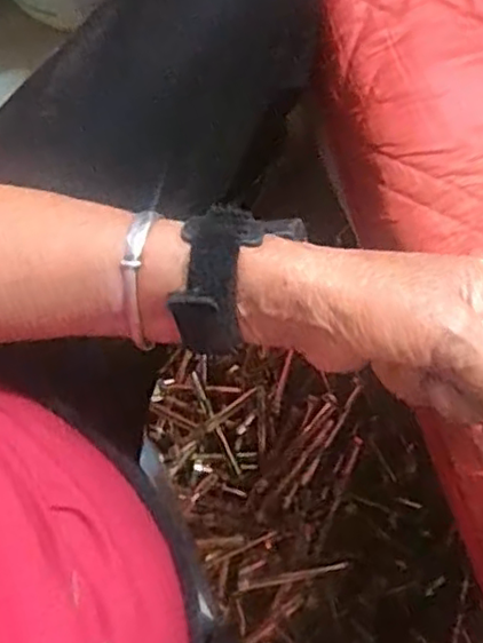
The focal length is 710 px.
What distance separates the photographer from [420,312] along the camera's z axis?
0.281 m

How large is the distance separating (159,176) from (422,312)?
0.232m

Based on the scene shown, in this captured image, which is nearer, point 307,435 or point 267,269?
point 267,269

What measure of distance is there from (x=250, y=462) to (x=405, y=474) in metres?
0.144

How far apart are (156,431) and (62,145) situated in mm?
355

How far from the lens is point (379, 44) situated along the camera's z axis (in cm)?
40.1

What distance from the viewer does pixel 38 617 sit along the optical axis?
30.2cm

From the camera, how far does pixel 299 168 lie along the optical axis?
0.467m

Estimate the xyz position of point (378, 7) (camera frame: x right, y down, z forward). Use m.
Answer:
(0.083, -0.191, 0.405)

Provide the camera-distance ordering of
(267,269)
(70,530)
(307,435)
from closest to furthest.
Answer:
1. (267,269)
2. (70,530)
3. (307,435)

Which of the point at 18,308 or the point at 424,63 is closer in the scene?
the point at 18,308

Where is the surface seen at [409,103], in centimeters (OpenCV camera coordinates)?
(9.9, -12.8, 39.8)

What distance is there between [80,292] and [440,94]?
0.773 feet

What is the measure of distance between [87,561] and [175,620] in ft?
0.185

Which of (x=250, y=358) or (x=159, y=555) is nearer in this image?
(x=159, y=555)

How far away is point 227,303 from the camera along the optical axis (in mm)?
306

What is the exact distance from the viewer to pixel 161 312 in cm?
32.1

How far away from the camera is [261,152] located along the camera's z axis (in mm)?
458

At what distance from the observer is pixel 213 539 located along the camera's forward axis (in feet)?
2.284

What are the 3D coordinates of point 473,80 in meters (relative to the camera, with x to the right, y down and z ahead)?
(0.138, -0.143, 0.398)

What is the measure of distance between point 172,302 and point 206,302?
1.5cm

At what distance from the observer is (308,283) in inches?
11.68

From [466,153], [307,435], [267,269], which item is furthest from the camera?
[307,435]
